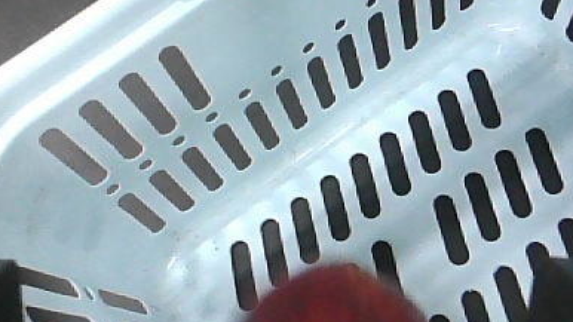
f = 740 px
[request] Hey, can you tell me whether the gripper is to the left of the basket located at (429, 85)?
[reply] yep
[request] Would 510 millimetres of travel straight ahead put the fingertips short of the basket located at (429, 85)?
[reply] nope
